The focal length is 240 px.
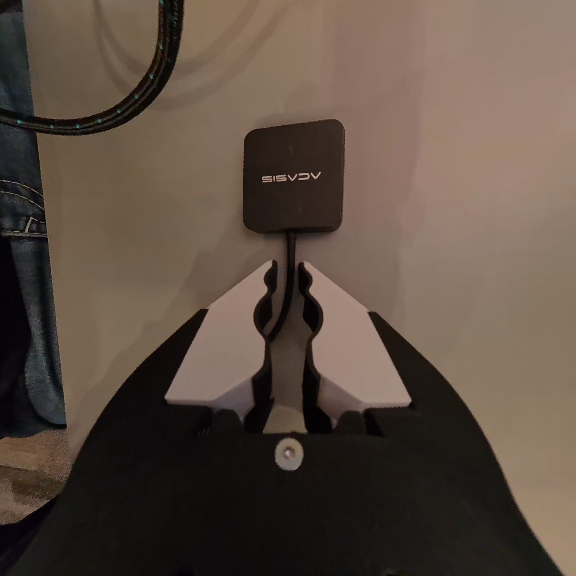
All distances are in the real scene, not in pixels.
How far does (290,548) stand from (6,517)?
2.308 metres

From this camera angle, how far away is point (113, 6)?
0.593 ft

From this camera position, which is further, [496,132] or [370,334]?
[496,132]

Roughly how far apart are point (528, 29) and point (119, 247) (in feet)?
0.925

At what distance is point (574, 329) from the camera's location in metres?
0.123

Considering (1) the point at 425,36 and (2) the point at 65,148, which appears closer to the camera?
(1) the point at 425,36

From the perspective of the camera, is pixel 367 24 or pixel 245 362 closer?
pixel 245 362

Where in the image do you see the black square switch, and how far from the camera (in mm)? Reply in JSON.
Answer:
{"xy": [293, 174], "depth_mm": 146}

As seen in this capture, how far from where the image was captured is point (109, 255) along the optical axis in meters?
0.194

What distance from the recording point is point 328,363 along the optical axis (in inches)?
2.91

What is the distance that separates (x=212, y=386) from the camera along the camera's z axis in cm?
6.7

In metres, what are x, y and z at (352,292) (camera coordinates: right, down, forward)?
(0.040, 0.003, 0.150)

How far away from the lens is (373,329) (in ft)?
0.284

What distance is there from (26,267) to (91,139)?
12.6cm

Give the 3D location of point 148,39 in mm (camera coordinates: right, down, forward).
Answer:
(-101, -180, 175)

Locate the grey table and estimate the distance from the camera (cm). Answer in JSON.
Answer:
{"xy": [452, 218], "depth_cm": 13.5}

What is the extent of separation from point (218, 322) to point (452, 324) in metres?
0.129

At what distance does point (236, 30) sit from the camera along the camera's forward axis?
0.159 metres

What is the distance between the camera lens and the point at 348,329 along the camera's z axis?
0.086 m
